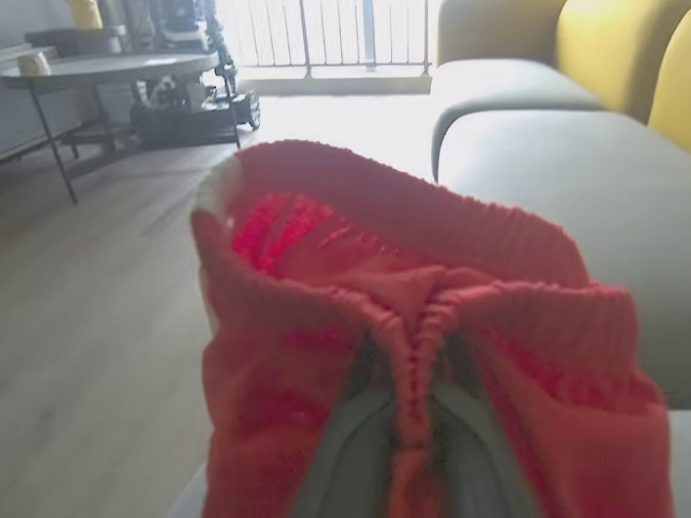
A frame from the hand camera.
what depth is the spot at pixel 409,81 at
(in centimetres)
316.5 centimetres from the camera.
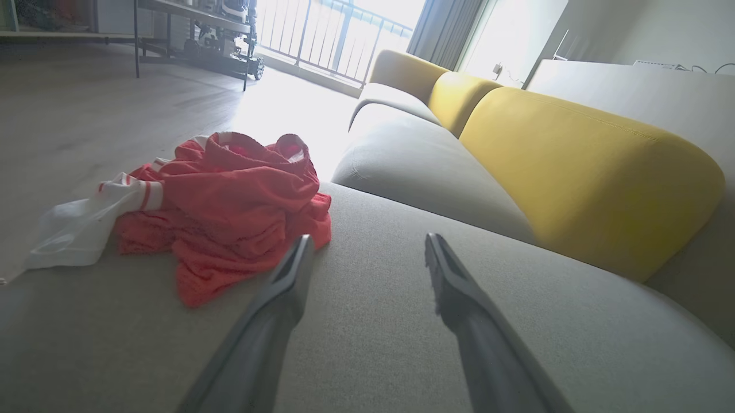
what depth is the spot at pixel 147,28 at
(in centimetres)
201.2 centimetres from the camera.
